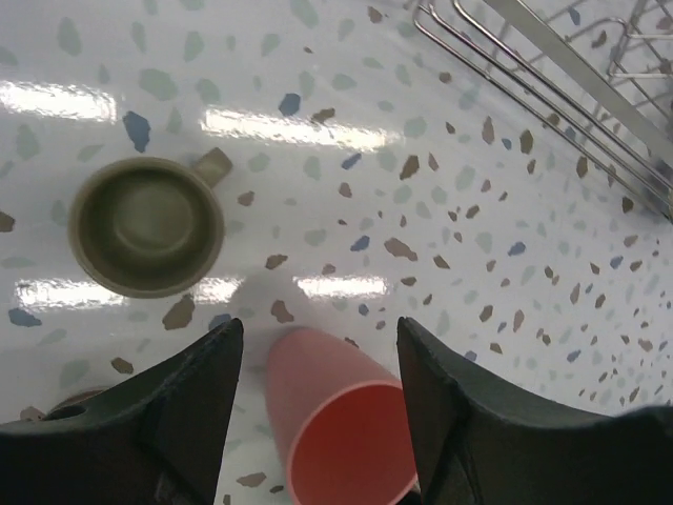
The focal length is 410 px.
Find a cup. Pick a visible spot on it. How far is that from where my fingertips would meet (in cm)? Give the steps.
Where the fingertips would meet: pixel (320, 323), depth: about 14.8 cm
Cup: pixel (145, 221), depth: about 22.9 cm
Ahead = object depth - fingertip depth = 22.9 - 14.8 = 8.1 cm
Right of the fingertips: about -10.3 cm
Down from the fingertips: about -4.4 cm
Total distance = sqrt(ahead^2 + right^2 + down^2) = sqrt(8.1^2 + (-10.3)^2 + (-4.4)^2) = 13.8 cm
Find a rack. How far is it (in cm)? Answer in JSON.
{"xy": [625, 47], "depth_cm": 35.1}
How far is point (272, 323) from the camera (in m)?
0.28
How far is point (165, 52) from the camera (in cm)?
22.2
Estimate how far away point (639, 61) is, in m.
0.36
